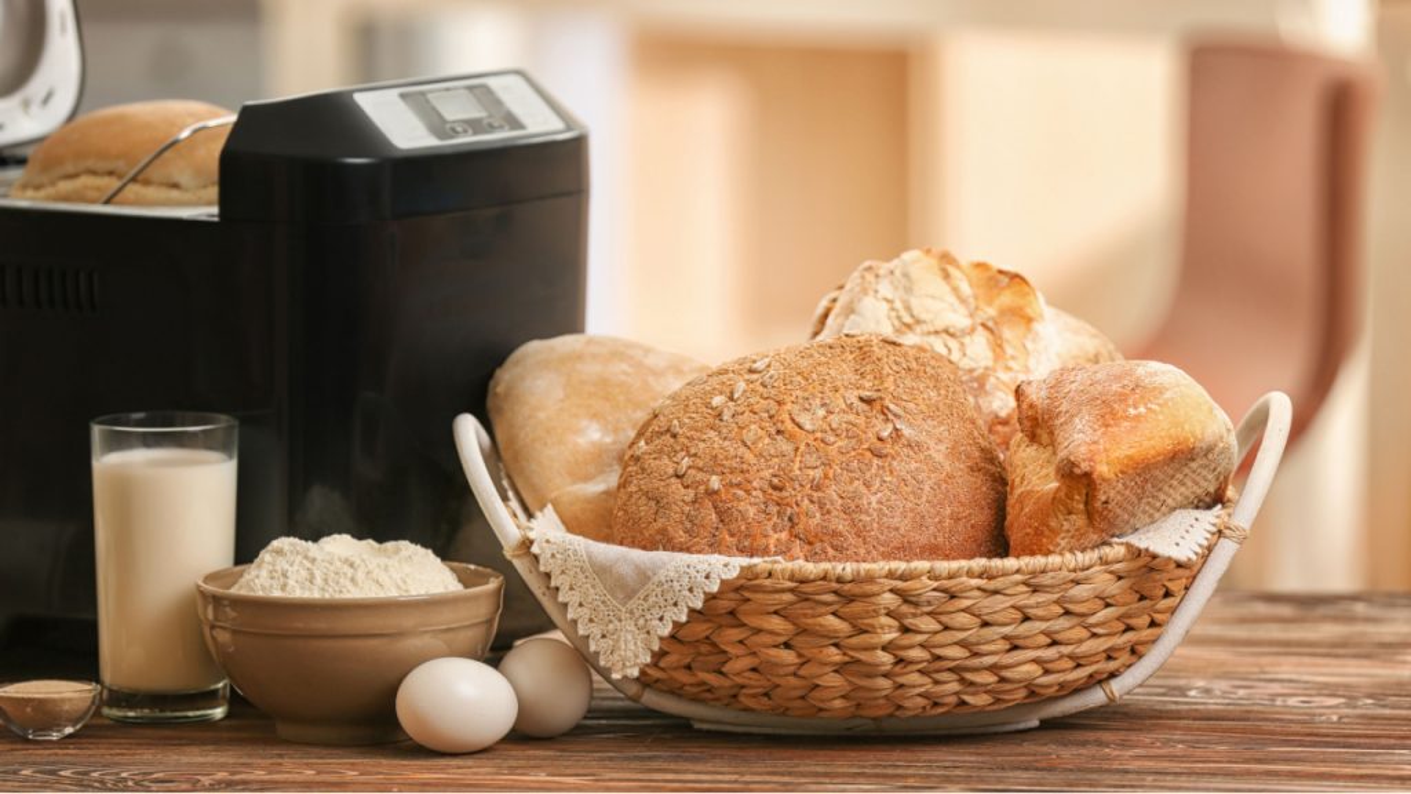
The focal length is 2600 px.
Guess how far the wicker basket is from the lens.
1.21 meters.
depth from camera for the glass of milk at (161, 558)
1.31 meters.
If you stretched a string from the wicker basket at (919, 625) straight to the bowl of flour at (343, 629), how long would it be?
0.27 meters.
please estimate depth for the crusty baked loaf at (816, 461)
1.25 meters.
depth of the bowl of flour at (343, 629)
1.23 meters.
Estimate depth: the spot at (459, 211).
1.40 meters.
